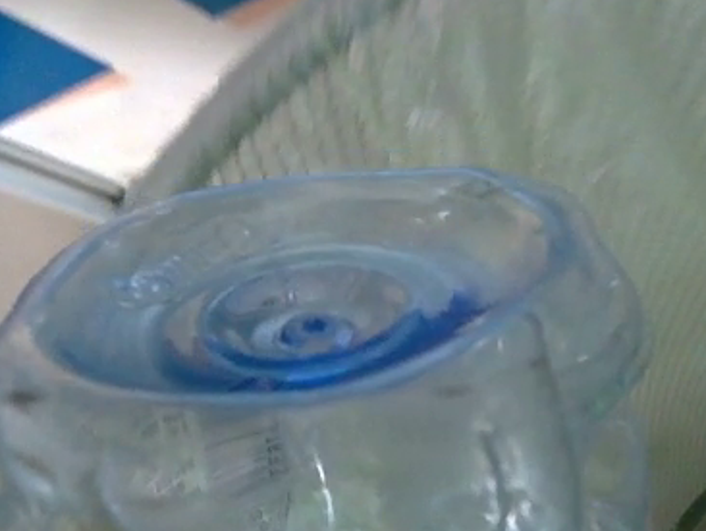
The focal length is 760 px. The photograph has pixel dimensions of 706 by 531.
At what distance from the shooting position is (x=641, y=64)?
9.8 centimetres

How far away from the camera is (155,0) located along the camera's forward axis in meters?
0.462

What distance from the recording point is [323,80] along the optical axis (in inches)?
4.23

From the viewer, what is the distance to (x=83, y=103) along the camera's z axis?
632 mm

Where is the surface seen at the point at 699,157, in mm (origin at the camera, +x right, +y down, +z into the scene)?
(53, -17, 118)

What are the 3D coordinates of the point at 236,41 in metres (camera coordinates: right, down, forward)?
(-0.073, -0.140, 0.493)

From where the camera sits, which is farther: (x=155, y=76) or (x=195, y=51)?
(x=155, y=76)

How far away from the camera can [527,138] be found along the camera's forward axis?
115mm

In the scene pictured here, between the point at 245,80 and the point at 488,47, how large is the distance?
0.119 ft

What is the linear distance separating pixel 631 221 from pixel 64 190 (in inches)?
29.78

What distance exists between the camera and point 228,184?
9.0cm

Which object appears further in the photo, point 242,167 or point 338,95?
point 338,95

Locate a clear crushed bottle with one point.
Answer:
(328, 493)

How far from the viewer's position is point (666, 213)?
0.137 meters

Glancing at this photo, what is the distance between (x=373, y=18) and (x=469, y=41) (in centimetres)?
1.3

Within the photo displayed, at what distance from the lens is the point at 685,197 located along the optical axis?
131mm

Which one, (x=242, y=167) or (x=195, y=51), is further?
(x=195, y=51)

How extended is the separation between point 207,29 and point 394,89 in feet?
1.333
